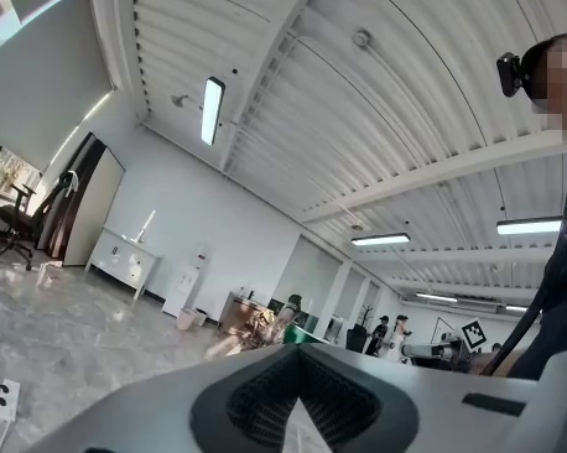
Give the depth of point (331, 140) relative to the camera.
87.4 inches.

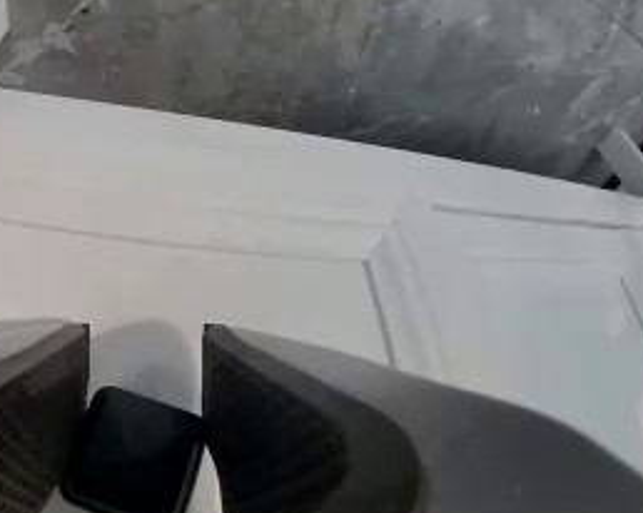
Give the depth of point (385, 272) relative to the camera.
8.5 inches.

